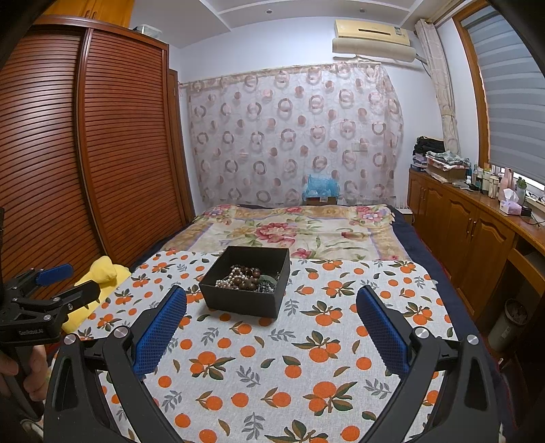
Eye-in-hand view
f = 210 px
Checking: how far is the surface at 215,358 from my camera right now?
24.8 centimetres
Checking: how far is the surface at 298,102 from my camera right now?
182.6 centimetres
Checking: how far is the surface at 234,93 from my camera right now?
187.3 centimetres
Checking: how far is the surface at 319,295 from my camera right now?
35.0 centimetres
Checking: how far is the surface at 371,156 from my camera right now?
186.7 centimetres
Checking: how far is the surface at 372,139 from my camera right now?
179.3 centimetres
